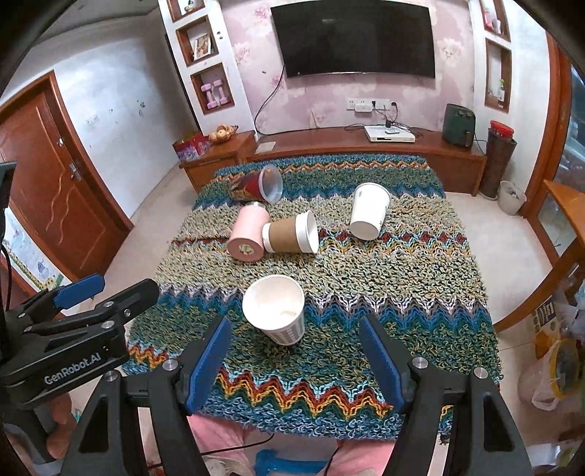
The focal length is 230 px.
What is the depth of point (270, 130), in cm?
162.7
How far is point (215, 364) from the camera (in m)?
0.09
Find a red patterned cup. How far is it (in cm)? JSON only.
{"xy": [257, 185], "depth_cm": 46.2}
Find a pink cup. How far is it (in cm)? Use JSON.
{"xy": [246, 234], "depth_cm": 36.9}
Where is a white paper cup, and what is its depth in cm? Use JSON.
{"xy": [274, 309], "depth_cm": 25.5}
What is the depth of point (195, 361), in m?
0.08
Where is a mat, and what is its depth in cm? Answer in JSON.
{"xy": [402, 293], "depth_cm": 31.3}
